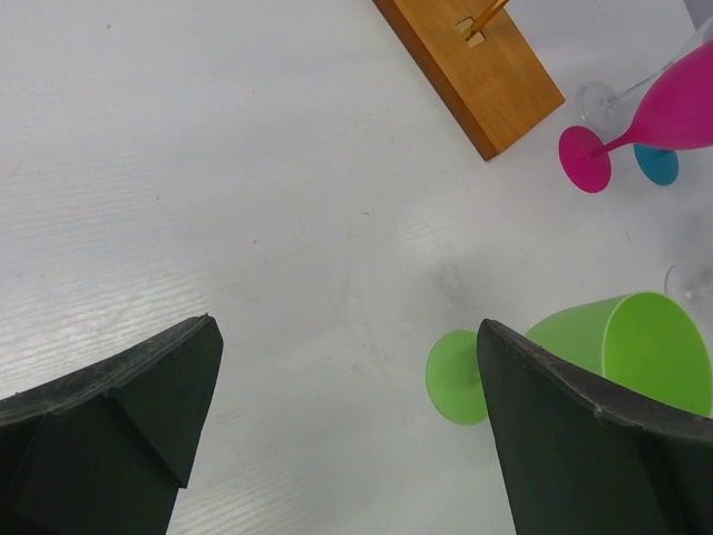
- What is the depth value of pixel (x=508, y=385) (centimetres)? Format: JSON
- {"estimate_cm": 11.4}
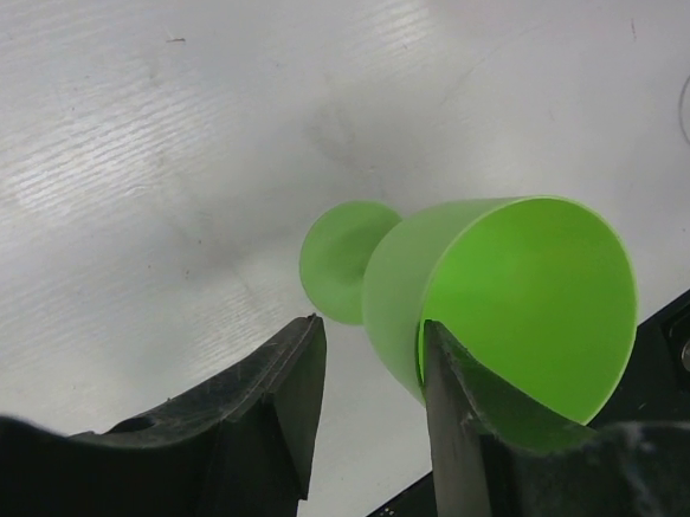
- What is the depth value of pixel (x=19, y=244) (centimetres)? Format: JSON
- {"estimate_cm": 25.9}
